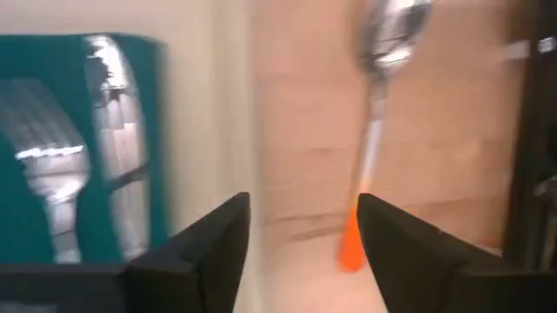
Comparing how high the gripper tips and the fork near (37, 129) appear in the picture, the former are lower.
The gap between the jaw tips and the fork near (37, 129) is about 15.0 cm.
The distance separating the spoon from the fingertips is 13.4 cm.
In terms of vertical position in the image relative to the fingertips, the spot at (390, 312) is further down.
